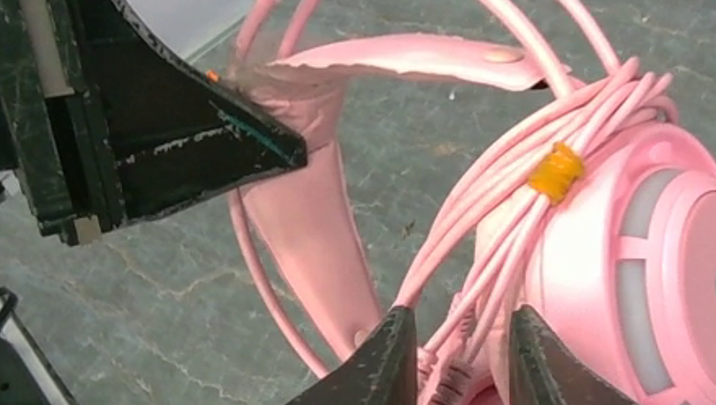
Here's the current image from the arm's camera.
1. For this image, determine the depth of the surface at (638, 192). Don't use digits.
sixteen centimetres
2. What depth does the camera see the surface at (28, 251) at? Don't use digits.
sixty-three centimetres
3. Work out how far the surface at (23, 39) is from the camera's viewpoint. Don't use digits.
twenty-one centimetres
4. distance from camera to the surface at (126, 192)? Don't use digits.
twenty-six centimetres
